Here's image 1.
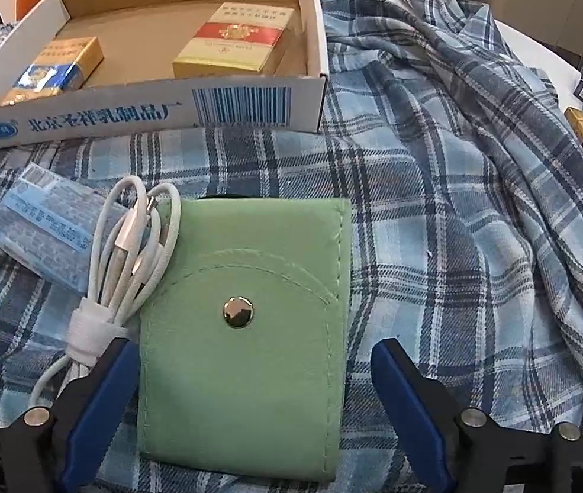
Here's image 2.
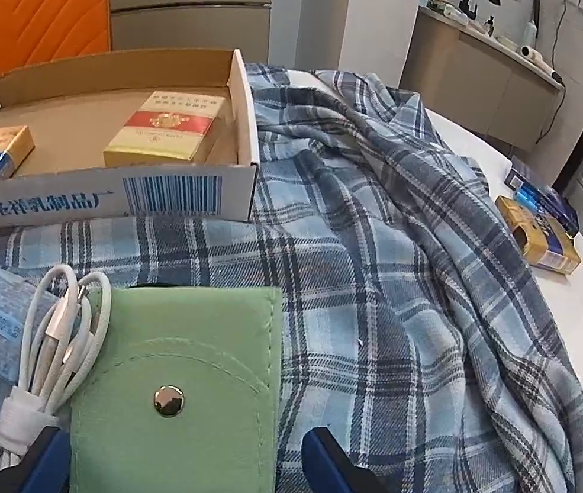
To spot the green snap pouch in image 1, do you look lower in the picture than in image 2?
No
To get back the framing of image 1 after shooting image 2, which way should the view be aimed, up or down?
Down
